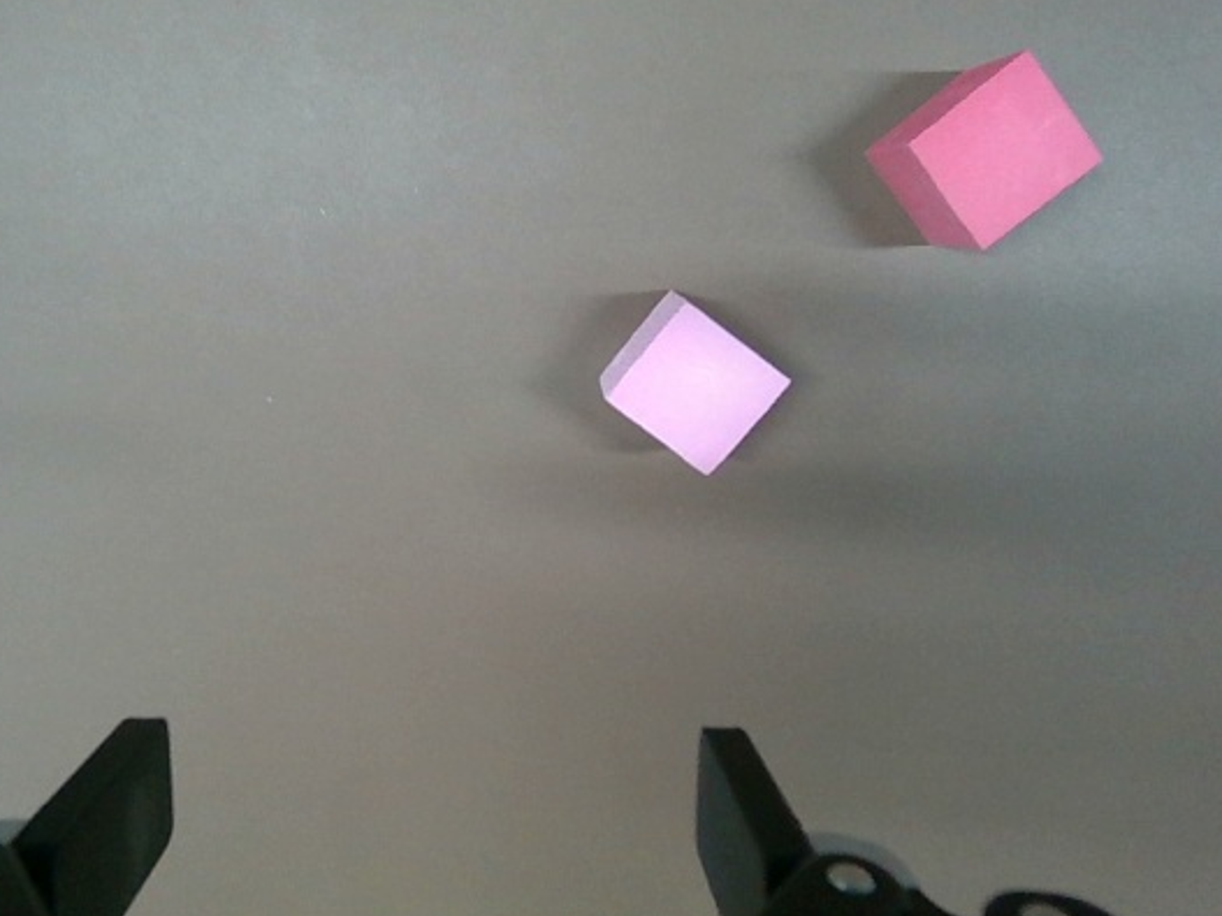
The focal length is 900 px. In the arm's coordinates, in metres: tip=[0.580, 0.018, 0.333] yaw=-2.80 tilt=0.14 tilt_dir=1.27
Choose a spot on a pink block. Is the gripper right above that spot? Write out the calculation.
Pink block: at (998, 144)
Going straight down, the gripper lands at: (524, 425)
Offset right in the image ≈ 0.211 m
Offset up in the image ≈ 0.136 m
Image right, in the arm's axes = (cos(yaw), sin(yaw)) = (cos(-2.80), sin(-2.80)) = (-0.942, -0.335)
Image up, in the arm's axes = (-sin(yaw), cos(yaw)) = (0.335, -0.942)
Move = offset right × image right + offset up × image up = 0.211 × (-0.942, -0.335) + 0.136 × (0.335, -0.942) = (-0.153, -0.199) m
Goal = tip + move = (0.580, 0.018) + (-0.153, -0.199) = (0.427, -0.181) m
Length of the move = √((-0.153)² + (-0.199)²) = 0.251 m
Lined up (within 0.02 m)? 0.251 ≥ 0.02, so no
